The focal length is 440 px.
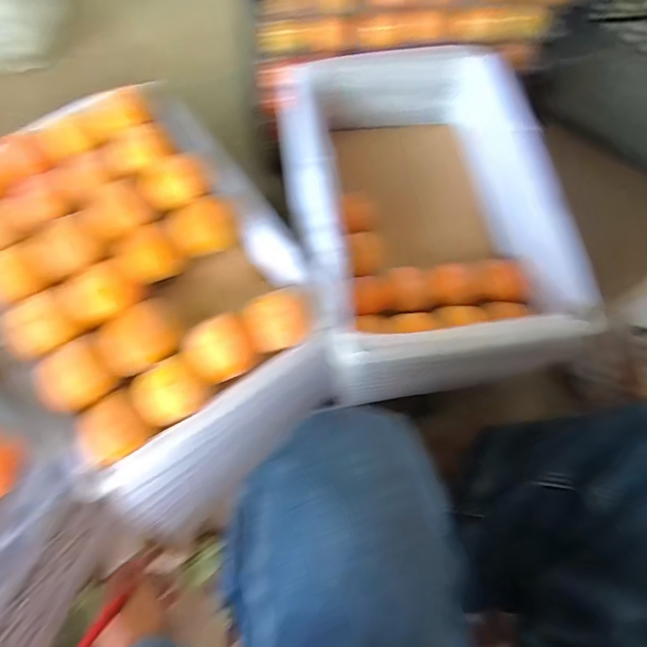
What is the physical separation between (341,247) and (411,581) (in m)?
0.345

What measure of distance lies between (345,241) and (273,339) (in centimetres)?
14.9

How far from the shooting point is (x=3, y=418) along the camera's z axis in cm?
40.6

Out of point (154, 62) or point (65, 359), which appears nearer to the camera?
point (65, 359)

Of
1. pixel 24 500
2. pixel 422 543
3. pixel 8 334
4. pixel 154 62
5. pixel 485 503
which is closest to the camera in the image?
pixel 422 543

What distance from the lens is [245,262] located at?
512 millimetres

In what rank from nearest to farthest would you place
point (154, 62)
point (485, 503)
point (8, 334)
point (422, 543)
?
point (422, 543) → point (8, 334) → point (485, 503) → point (154, 62)

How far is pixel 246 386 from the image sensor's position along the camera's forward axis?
435 millimetres

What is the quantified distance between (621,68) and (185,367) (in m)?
1.057

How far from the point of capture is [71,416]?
417 mm

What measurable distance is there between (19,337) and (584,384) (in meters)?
0.695

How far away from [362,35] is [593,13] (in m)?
0.550

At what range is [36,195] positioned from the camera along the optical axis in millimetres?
486

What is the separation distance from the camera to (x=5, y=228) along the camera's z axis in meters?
0.469

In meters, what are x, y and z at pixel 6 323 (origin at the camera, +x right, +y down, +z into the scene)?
(-0.310, 0.000, 0.431)

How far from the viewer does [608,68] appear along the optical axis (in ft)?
3.021

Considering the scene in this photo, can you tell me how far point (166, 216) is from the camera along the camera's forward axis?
1.605ft

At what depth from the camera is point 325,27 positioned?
1.934ft

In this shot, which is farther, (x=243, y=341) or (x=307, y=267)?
(x=307, y=267)

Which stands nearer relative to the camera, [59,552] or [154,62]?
[59,552]

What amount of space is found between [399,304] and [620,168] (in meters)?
0.548

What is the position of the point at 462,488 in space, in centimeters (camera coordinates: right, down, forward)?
(16.6, 19.7, 52.6)

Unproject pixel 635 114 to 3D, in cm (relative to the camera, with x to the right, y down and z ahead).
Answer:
(67.8, -45.3, 95.5)
